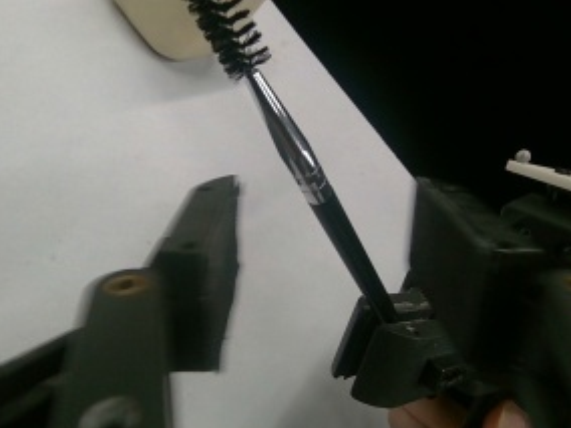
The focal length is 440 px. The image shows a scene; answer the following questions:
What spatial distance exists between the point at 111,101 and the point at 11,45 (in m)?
0.06

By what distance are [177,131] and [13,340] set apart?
159 mm

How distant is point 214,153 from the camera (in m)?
0.29

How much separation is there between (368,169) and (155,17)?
236 mm

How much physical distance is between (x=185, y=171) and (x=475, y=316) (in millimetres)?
219

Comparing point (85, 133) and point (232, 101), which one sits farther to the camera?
point (232, 101)

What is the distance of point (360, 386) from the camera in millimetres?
123

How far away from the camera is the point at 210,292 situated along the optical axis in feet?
0.25

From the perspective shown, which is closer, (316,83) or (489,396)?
(489,396)

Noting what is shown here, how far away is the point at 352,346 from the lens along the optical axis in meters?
0.13

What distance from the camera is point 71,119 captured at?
9.13 inches

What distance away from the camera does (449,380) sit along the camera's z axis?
12.6cm

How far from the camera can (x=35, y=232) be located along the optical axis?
7.49 inches

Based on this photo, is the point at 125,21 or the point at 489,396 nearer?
the point at 489,396

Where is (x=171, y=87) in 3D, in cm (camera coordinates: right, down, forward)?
(-7.9, -8.8, 30.1)

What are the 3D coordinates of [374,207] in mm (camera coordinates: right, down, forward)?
(81, -6, 398)

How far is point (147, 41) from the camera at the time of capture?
0.30 meters
